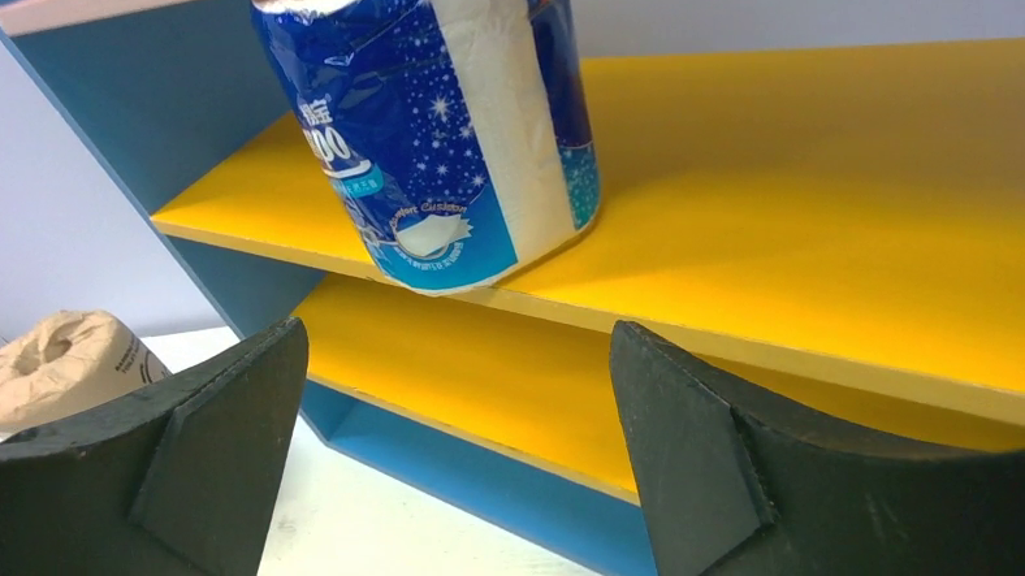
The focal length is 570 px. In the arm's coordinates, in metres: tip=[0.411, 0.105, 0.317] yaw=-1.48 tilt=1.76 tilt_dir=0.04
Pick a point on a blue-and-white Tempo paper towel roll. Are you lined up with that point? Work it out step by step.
Blue-and-white Tempo paper towel roll: pixel (422, 48)
Spot straight below the gripper: (494, 418)
Offset right in the image ~ 0.004 m
Offset up in the image ~ 0.060 m
Image right, in the arm's axes = (cos(yaw), sin(yaw)) = (cos(-1.48), sin(-1.48)) = (0.091, -0.996)
Image up, in the arm's axes = (-sin(yaw), cos(yaw)) = (0.996, 0.091)
Move = offset right * image right + offset up * image up = 0.004 * (0.091, -0.996) + 0.060 * (0.996, 0.091) = (0.060, 0.001) m
Target = tip + move = (0.411, 0.105) + (0.060, 0.001) = (0.471, 0.106) m
Length of the move = sqrt(0.060**2 + 0.001**2) = 0.060 m
Lined up (within 0.02 m)? 0.060 >= 0.02, so no
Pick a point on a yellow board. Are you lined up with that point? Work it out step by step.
Yellow board: pixel (804, 241)
Spot straight below the gripper: (494, 418)
Offset right in the image ~ 0.111 m
Offset up in the image ~ 0.049 m
Image right, in the arm's axes = (cos(yaw), sin(yaw)) = (cos(-1.48), sin(-1.48)) = (0.091, -0.996)
Image up, in the arm's axes = (-sin(yaw), cos(yaw)) = (0.996, 0.091)
Move = offset right * image right + offset up * image up = 0.111 * (0.091, -0.996) + 0.049 * (0.996, 0.091) = (0.059, -0.106) m
Target = tip + move = (0.411, 0.105) + (0.059, -0.106) = (0.470, -0.001) m
Length of the move = sqrt(0.059**2 + (-0.106)**2) = 0.121 m
Lined up (within 0.02 m)? 0.121 >= 0.02, so no
